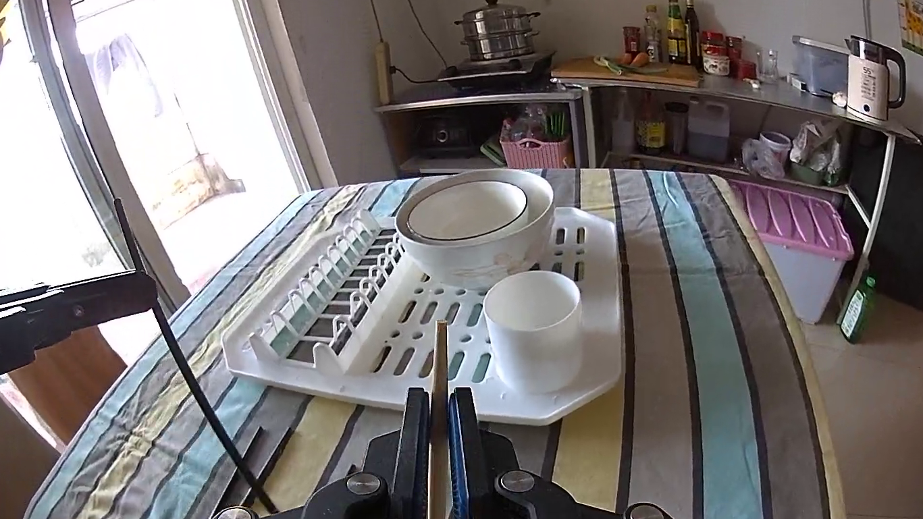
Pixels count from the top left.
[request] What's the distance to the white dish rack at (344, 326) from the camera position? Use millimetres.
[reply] 398 mm
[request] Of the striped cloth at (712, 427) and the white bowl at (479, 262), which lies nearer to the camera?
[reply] the striped cloth
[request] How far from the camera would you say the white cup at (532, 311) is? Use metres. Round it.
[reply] 0.30 m
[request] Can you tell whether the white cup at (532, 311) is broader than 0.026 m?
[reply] yes
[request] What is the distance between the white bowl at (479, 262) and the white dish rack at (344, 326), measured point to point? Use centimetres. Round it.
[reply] 15 cm
